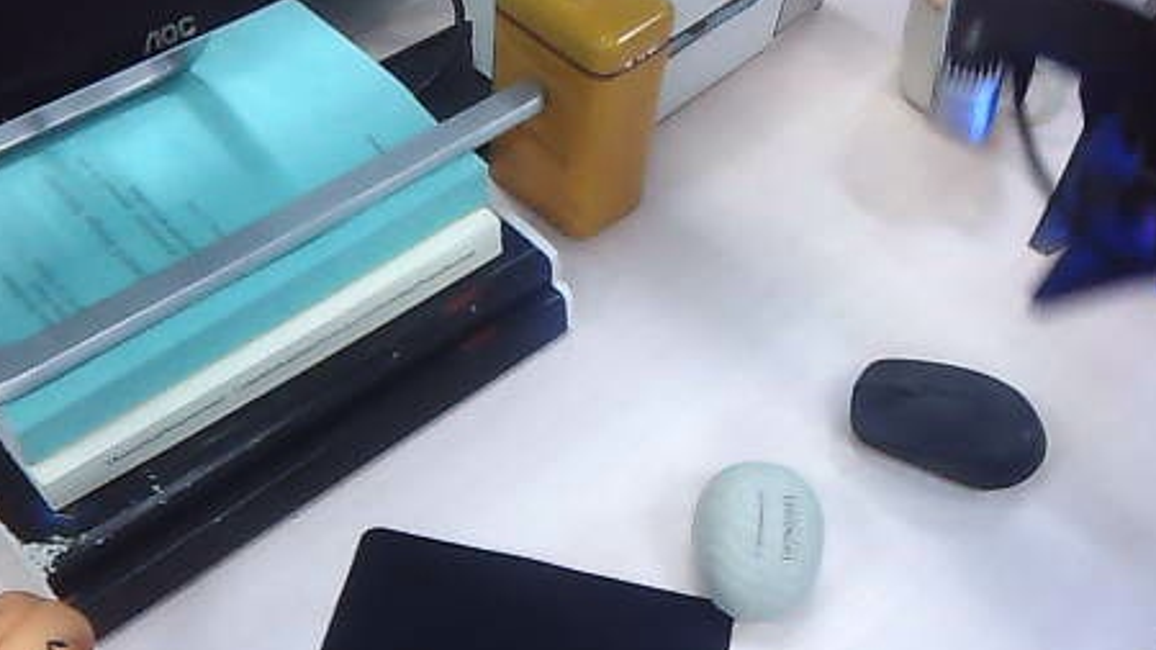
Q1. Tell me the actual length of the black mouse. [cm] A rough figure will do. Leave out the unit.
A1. 10

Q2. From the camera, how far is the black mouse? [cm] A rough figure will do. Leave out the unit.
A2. 59

